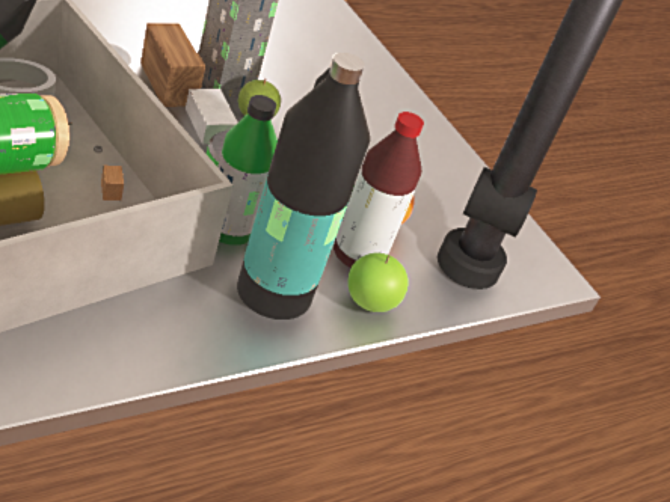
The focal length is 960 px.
Query: Checking: how far is the block seen at x=112, y=183 from my camera right now? [centimetres] Roughly is fine. Reply in plain English.
Result: Roughly 110cm.
Query: Checking: how far is the box seen at x=239, y=15 from my camera right now? [centimetres] Roughly is fine. Reply in plain English.
Result: Roughly 125cm.
Query: Checking: how far is pixel x=82, y=65 from my camera right now? [centimetres] Roughly is fine. Reply in plain English.
Result: Roughly 120cm.
